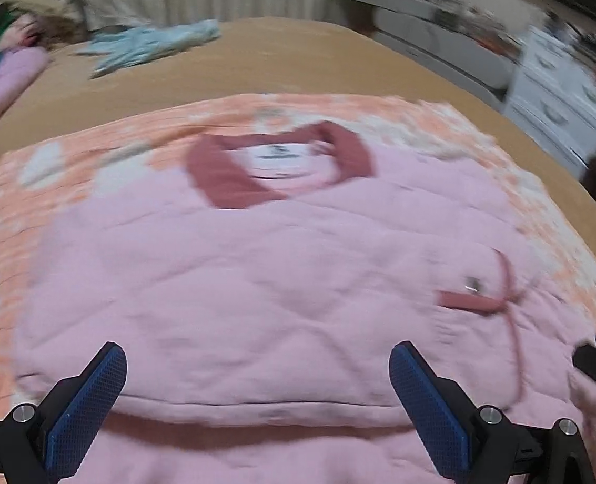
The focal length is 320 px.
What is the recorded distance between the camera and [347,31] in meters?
1.254

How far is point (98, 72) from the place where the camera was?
0.693m

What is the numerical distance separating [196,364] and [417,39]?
210.1 centimetres

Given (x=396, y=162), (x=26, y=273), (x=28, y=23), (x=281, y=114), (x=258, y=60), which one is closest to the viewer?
(x=26, y=273)

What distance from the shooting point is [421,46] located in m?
1.599

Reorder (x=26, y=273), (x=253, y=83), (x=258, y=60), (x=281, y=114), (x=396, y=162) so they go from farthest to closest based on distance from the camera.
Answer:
(x=258, y=60) > (x=253, y=83) > (x=281, y=114) > (x=396, y=162) > (x=26, y=273)

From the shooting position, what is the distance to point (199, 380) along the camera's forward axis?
0.497 ft

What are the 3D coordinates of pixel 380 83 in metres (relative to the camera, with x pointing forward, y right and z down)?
(0.728, 0.215, -0.393)

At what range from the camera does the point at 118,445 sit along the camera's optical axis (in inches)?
6.19

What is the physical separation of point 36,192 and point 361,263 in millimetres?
451

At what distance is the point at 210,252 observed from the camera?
0.748 feet

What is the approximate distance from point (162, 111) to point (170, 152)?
0.149 metres

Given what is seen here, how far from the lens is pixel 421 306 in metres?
0.221

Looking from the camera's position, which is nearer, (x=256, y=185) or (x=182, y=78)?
(x=256, y=185)

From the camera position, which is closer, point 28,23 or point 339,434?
point 339,434

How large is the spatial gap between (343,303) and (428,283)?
7.4 centimetres

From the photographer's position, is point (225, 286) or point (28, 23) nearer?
point (225, 286)

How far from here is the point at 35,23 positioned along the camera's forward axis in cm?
104.6

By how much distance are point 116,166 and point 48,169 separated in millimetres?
131

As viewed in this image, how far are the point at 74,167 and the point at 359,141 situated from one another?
1.385 feet

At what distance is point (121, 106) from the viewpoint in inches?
21.90

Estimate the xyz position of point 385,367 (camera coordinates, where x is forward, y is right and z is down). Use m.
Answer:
(0.182, 0.055, 0.075)

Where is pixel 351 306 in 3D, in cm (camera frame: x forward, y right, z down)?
(21.1, 3.6, 4.2)
